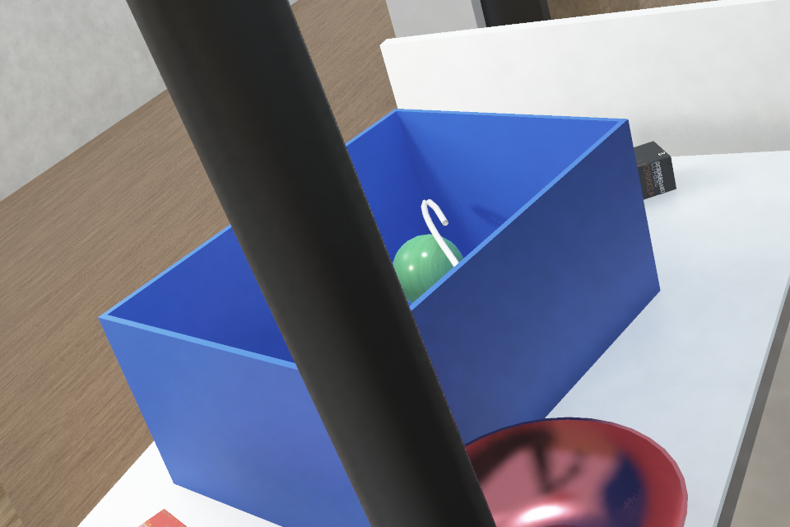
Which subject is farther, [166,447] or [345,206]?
[166,447]

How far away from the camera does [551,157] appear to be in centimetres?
103.4

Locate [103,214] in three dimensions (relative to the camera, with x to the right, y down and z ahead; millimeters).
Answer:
(-1014, -170, 4029)

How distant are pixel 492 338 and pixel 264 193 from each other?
43.6 cm

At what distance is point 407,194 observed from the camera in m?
1.16

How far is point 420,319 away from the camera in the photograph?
2.606 feet

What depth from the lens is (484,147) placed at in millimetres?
1080

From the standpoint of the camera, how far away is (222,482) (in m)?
0.92

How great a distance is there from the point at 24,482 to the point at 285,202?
242.3 cm

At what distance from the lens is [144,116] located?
490.0 cm

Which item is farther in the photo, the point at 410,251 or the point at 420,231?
the point at 420,231

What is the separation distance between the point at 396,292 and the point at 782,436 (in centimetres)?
113.5

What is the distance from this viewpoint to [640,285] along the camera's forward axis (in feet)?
3.33

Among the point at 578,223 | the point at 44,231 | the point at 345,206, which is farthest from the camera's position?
the point at 44,231

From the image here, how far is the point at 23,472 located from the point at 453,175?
1.92 metres

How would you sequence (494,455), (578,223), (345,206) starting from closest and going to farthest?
(345,206), (494,455), (578,223)

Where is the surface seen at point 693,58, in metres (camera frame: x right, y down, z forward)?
(0.327, -0.225, 1.272)

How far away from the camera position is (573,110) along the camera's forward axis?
1369 mm

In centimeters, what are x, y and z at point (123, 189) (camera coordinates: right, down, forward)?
(-98.3, -26.6, 419.2)

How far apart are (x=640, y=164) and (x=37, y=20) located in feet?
12.65

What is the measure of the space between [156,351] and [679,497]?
394mm

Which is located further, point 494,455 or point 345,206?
point 494,455

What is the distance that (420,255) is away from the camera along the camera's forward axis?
102.3 cm
